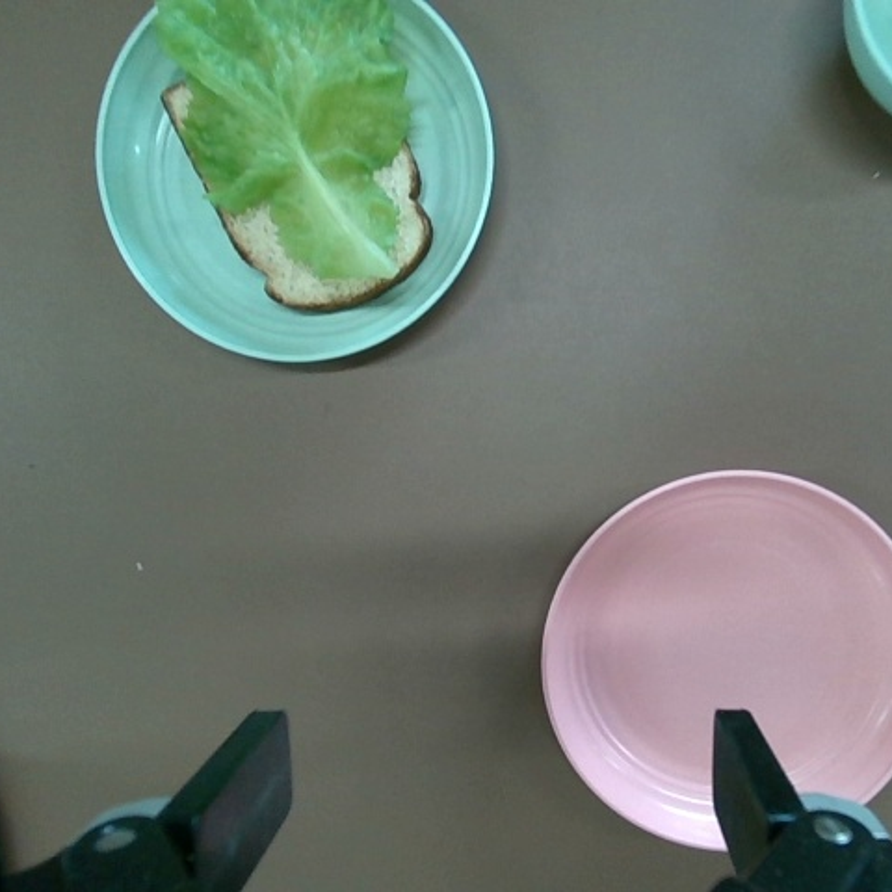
Input: need to line up on the green plate at x=173, y=242, how much each way
Output: 18.6 centimeters to the left, then 15.4 centimeters up.
Input: Where's the pink plate at x=738, y=590 relative to the claw, left or right?
Output: Right.
Input: What's the approach distance from the fingertips to the pink plate at x=738, y=590?
Output: 22.0 centimeters.
Input: How much approach distance remains between the fingertips and the green plate at x=173, y=242?
Output: 22.4 centimeters.
